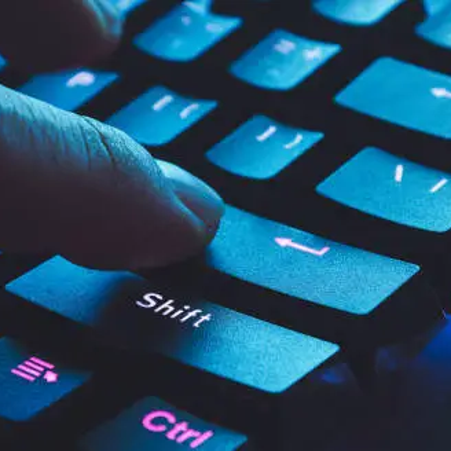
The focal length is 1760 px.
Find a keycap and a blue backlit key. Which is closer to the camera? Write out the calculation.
Keycap: at (191, 343), depth ~ 24.7 cm
Blue backlit key: at (448, 107), depth ~ 27.5 cm
Compare the depths: 24.7 < 27.5
Closer: keycap
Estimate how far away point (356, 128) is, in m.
0.280
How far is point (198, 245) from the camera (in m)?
0.264
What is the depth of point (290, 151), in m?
0.276
